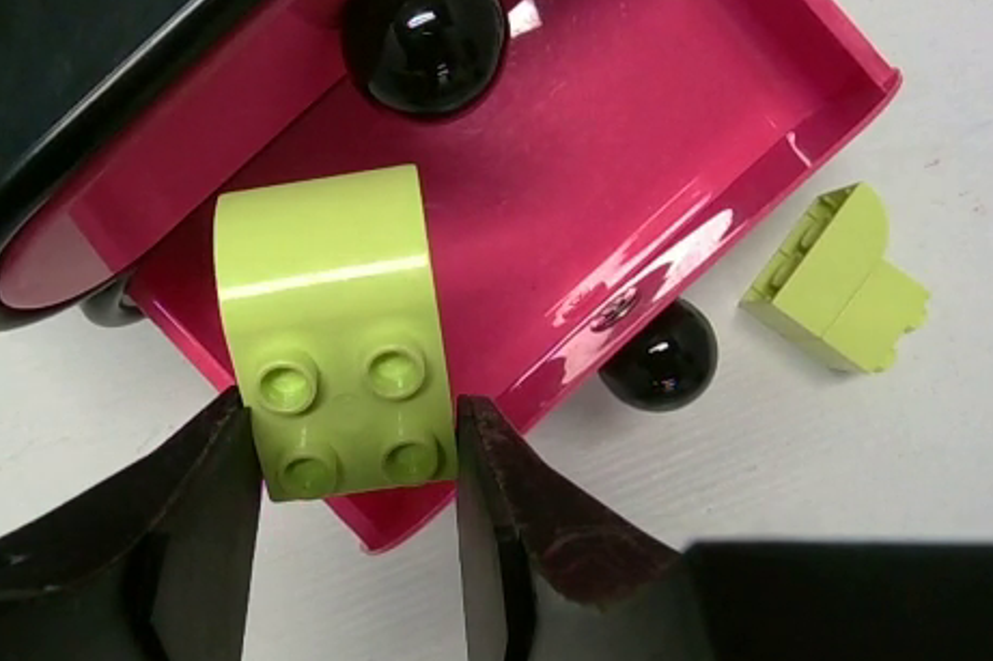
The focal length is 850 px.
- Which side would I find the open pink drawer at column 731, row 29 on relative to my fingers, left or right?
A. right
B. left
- A. right
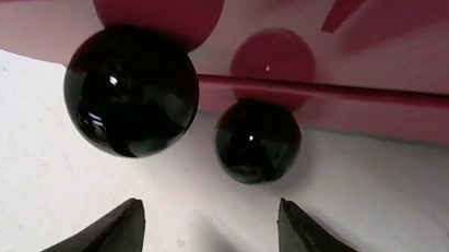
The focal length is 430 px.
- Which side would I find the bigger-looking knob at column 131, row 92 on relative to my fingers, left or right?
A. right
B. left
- B. left
